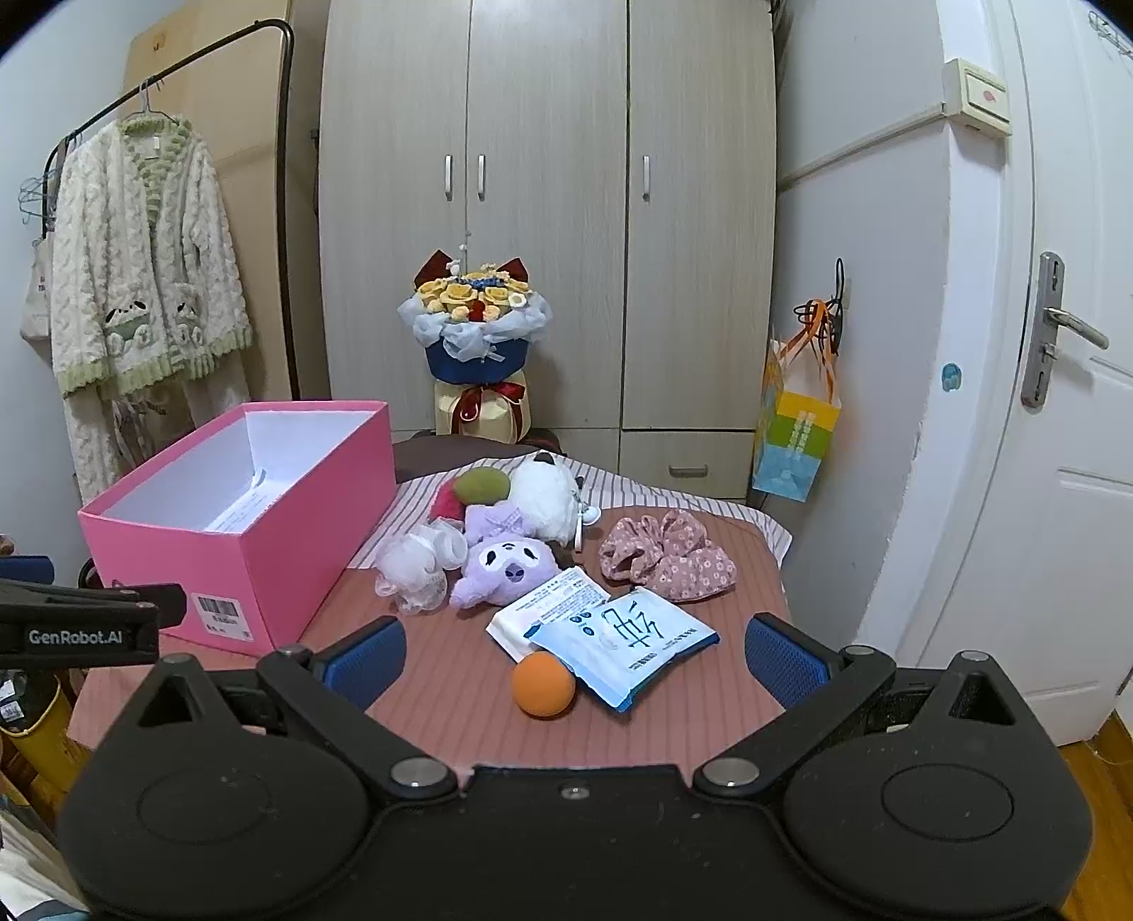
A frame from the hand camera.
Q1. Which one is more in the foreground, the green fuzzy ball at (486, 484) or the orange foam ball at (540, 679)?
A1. the orange foam ball

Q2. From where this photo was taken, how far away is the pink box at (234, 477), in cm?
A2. around 53.5 centimeters

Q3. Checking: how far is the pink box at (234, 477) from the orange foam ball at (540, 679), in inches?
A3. around 18.3 inches

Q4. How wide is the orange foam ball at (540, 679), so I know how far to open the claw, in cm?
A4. around 4.1 centimeters

